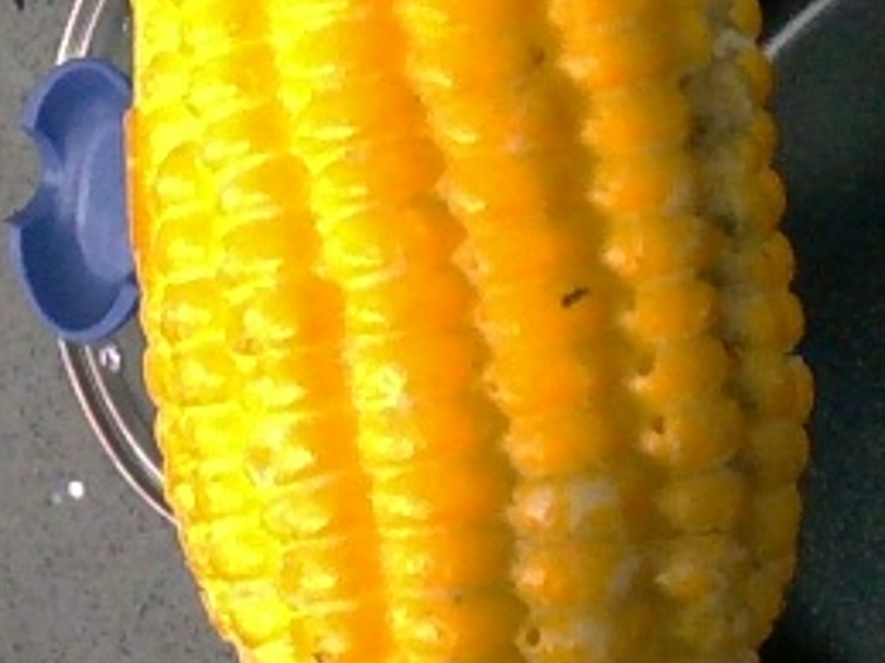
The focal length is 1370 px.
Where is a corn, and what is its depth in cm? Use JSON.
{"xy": [476, 377], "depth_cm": 7.8}
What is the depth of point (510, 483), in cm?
7.8
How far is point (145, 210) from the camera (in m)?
0.091
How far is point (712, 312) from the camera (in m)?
0.081
